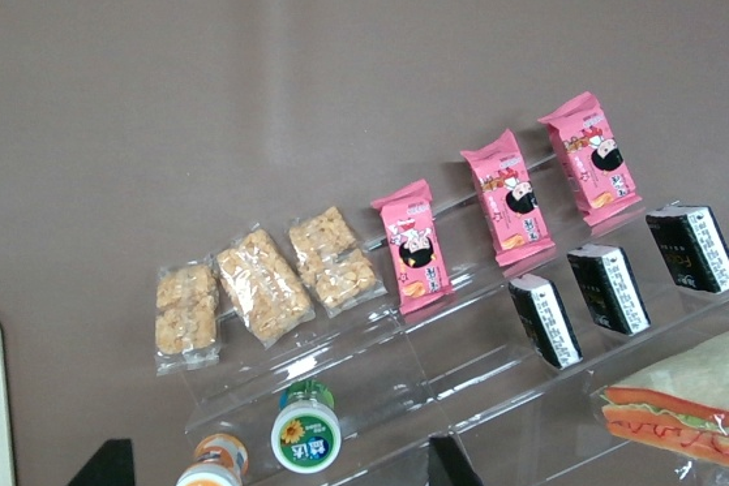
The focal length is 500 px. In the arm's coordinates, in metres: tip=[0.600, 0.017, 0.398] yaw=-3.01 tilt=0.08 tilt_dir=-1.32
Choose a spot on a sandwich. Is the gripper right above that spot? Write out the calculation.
Sandwich: pixel (669, 405)
Going straight down, the gripper lands at: (313, 306)
Gap right in the picture ≈ 0.260 m
Gap up in the picture ≈ -0.061 m
Picture right, in the arm's axes = (cos(yaw), sin(yaw)) = (cos(-3.01), sin(-3.01)) = (-0.991, -0.131)
Picture up, in the arm's axes = (-sin(yaw), cos(yaw)) = (0.131, -0.991)
Move = gap right × picture right + gap up × picture up = 0.260 × (-0.991, -0.131) + (-0.061) × (0.131, -0.991) = (-0.266, 0.026) m
Goal = tip + move = (0.600, 0.017) + (-0.266, 0.026) = (0.334, 0.043) m
Length of the move = √((-0.266)² + 0.026²) = 0.267 m
Lined up (within 0.02 m)? 0.267 ≥ 0.02, so no
